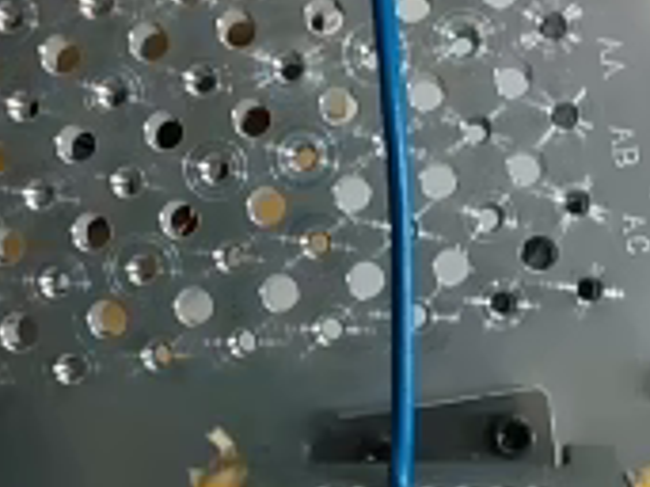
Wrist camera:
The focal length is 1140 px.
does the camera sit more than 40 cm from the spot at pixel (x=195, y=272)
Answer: No.
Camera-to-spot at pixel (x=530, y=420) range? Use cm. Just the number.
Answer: 25.3
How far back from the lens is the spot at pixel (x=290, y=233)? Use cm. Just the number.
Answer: 26.3
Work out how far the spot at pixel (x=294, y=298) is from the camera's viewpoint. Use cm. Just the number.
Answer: 26.3
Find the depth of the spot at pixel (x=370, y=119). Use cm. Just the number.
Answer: 26.3
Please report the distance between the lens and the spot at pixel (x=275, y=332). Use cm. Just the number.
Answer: 26.2
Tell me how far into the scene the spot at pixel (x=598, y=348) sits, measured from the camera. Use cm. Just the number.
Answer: 25.7
